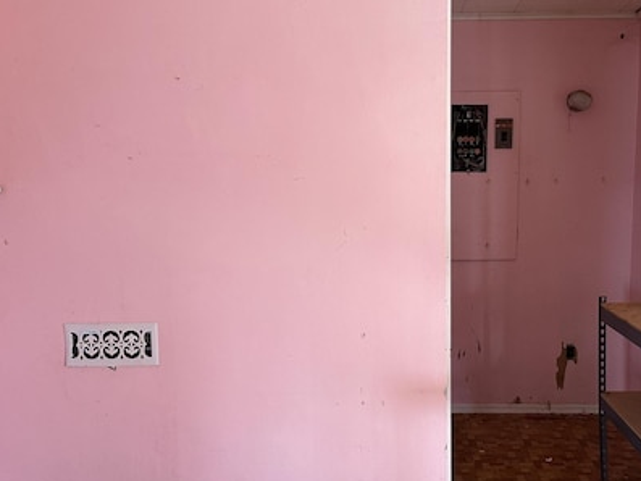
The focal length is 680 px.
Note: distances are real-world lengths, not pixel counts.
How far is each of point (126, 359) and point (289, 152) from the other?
0.83 metres

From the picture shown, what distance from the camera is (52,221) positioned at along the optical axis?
2.21m

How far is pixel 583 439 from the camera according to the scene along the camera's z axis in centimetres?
374

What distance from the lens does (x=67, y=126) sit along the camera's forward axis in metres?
2.19

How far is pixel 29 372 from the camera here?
7.38ft

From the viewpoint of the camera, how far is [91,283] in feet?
7.25

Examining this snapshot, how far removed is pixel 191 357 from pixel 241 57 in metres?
0.94

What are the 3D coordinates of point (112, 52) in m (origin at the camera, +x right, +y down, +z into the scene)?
(-0.62, -0.56, 2.16)

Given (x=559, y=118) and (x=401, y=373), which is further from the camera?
(x=559, y=118)

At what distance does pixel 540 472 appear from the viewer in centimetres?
333

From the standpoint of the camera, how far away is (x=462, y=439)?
3833mm

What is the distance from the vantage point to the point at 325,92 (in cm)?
210

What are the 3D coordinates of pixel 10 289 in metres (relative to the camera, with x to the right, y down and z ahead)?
(-0.95, 0.16, 2.24)

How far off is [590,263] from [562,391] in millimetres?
846

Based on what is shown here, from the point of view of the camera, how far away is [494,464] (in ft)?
11.3

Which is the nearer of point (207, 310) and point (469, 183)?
point (207, 310)

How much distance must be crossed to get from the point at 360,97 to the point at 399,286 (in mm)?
589

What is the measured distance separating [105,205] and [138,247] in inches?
6.3

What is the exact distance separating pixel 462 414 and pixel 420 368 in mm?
2366

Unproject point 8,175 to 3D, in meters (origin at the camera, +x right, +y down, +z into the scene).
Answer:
(-0.94, -0.20, 2.22)
